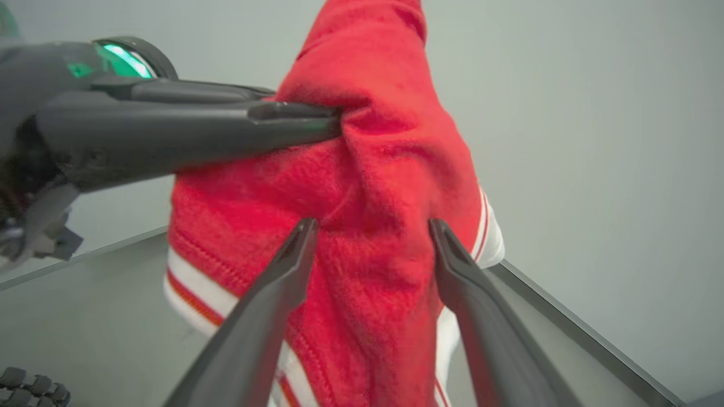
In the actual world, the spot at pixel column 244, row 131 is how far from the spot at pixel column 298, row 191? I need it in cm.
~2.8 centimetres
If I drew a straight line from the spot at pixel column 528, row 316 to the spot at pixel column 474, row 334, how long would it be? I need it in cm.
~71.3 centimetres
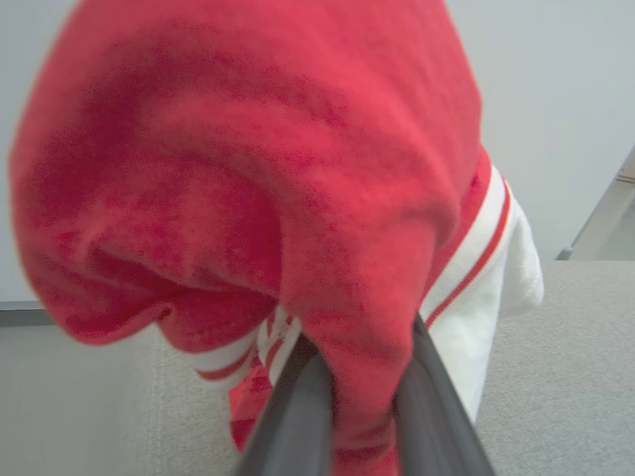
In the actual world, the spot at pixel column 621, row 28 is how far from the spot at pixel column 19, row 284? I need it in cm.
~129.3 centimetres
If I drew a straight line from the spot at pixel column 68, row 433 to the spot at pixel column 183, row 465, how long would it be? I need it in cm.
~44.6 centimetres
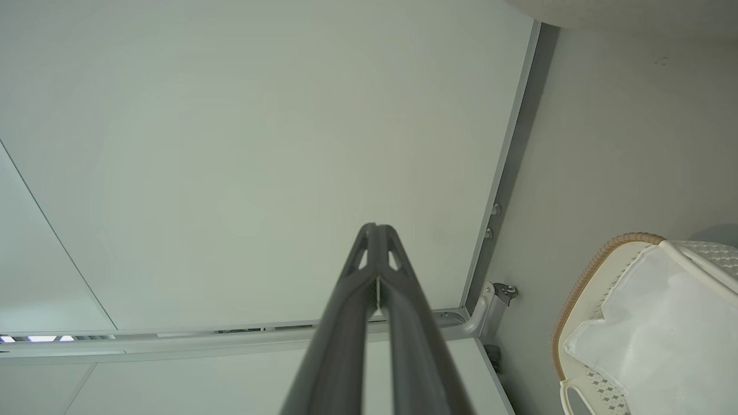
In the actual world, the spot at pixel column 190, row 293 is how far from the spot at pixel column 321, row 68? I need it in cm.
~74.7 centimetres
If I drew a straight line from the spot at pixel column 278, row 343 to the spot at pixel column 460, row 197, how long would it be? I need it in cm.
~69.4 centimetres
